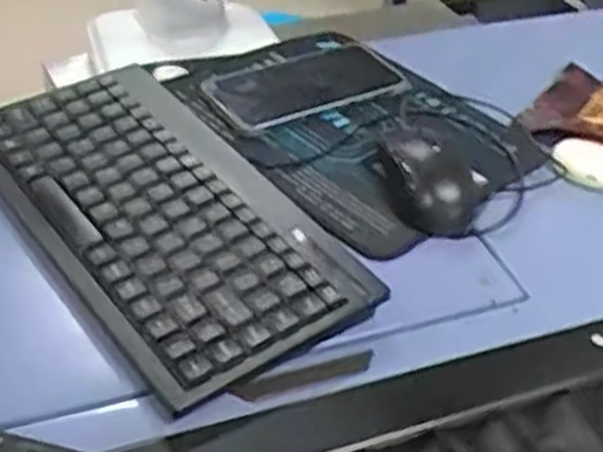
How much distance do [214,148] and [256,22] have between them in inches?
32.56

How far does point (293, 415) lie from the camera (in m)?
0.46

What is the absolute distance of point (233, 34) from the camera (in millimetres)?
1377

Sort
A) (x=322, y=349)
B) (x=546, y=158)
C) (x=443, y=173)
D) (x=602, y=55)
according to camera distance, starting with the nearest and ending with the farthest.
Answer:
1. (x=322, y=349)
2. (x=443, y=173)
3. (x=546, y=158)
4. (x=602, y=55)

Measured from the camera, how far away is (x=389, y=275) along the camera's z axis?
55.2cm

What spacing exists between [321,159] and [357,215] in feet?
0.22

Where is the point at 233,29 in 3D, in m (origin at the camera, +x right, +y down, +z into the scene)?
(-0.107, -0.311, 1.366)

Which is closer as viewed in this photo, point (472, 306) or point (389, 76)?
point (472, 306)

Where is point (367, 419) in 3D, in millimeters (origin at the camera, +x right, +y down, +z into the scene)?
(36, 104, 463)

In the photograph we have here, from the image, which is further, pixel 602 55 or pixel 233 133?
pixel 602 55

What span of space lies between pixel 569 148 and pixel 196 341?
15.36 inches

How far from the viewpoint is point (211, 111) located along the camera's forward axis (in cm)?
66.3

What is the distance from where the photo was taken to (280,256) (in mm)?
513

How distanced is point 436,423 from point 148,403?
6.12 inches

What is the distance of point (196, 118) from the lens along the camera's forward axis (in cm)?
63.6

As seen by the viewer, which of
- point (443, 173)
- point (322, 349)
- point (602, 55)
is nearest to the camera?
point (322, 349)

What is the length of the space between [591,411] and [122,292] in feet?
0.91

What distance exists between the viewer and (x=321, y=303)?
0.49m

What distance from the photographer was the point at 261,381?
1.535 ft

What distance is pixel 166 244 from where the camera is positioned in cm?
51.2

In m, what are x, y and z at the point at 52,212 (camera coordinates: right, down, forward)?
(-0.152, -0.008, 0.527)

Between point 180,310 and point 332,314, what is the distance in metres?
0.09

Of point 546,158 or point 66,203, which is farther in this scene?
point 546,158
